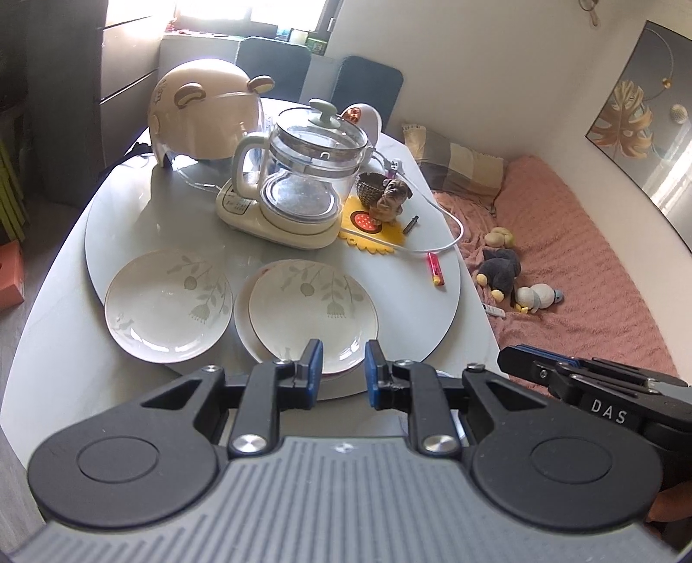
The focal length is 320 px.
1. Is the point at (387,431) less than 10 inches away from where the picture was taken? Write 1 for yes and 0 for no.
0
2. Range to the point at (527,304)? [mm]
About 1335 millimeters.
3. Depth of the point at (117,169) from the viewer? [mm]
About 567 millimeters.
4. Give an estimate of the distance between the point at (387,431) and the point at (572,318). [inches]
About 51.6 inches.
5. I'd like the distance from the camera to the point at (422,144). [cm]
About 170.7 centimeters.
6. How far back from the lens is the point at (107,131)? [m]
About 1.078 meters.
